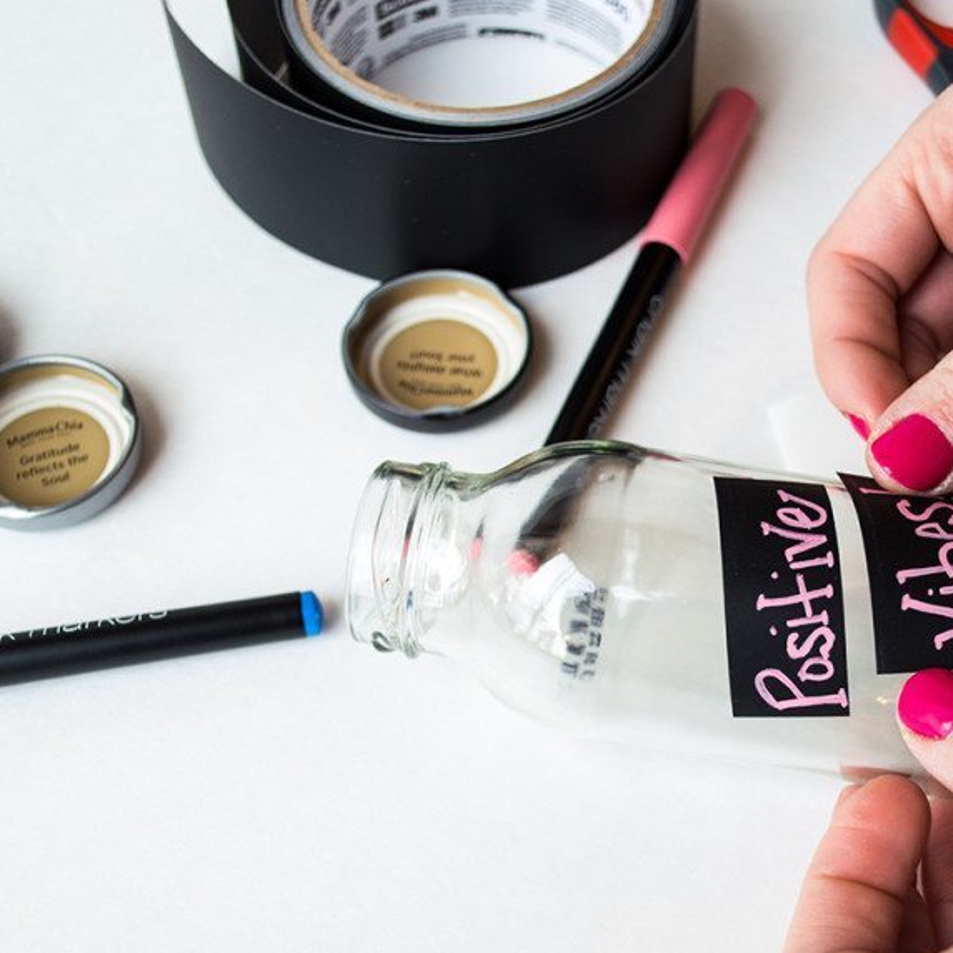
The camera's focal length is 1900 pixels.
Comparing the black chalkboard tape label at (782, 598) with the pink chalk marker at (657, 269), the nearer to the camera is the black chalkboard tape label.
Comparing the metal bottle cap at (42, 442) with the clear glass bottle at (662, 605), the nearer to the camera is the clear glass bottle.
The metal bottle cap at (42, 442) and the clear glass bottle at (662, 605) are 6 in apart.
